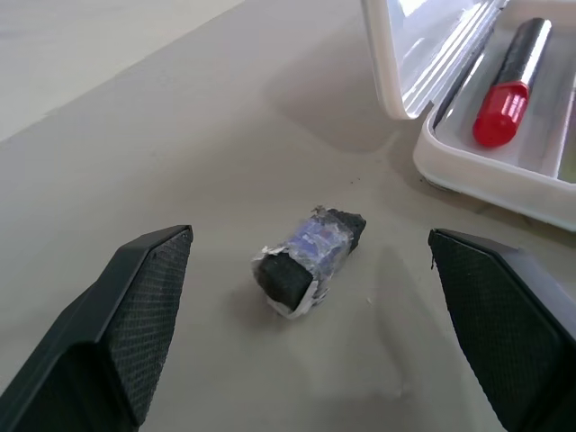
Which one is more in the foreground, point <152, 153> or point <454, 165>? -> point <454, 165>
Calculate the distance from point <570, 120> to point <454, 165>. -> ~2.7 inches
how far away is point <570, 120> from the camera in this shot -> ~5.7 inches
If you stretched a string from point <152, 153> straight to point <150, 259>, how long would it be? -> ~3.9 inches
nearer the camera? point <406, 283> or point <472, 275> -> point <472, 275>
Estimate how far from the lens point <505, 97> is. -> ~5.7 inches
